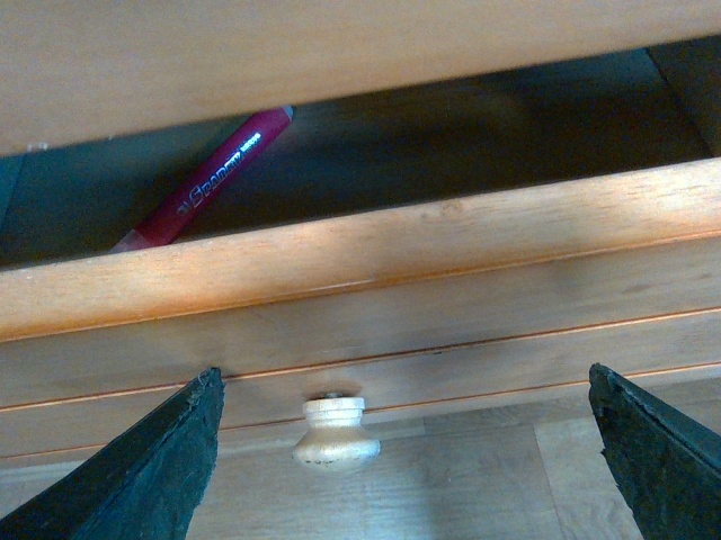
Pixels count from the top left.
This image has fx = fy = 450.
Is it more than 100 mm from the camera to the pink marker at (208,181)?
yes
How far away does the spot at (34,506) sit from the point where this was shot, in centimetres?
Approximately 6 cm.
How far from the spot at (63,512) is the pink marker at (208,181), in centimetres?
My estimate is 17 cm.
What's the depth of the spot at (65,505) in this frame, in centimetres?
6 cm or so.
